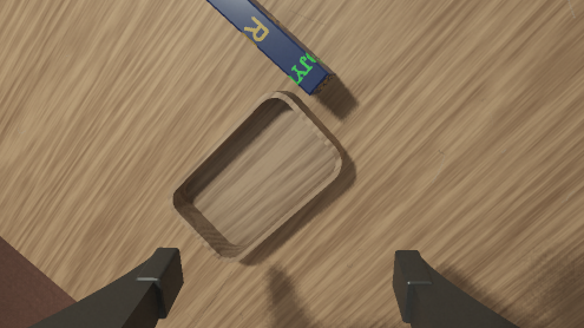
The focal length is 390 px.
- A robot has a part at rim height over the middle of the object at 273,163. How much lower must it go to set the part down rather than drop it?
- 0.015 m
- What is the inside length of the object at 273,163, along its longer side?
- 0.079 m
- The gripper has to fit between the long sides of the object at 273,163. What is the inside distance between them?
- 0.046 m
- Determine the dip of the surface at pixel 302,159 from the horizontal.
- 0 deg
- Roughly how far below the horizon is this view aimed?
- 73 deg
